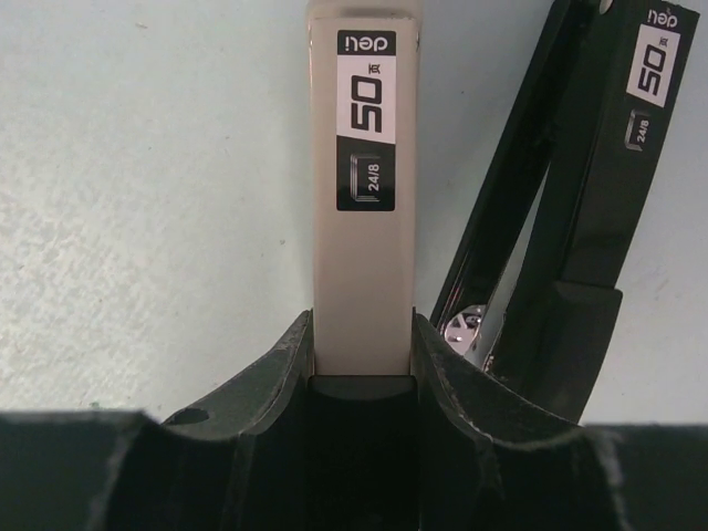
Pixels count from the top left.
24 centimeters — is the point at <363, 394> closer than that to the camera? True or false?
true
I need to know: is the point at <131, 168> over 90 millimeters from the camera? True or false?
true
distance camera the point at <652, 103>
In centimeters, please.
about 13.0 centimeters
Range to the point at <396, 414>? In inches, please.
about 4.7 inches
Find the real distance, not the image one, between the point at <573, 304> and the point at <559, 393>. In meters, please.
about 0.030 meters
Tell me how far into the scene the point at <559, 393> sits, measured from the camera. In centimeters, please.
about 14.8 centimeters
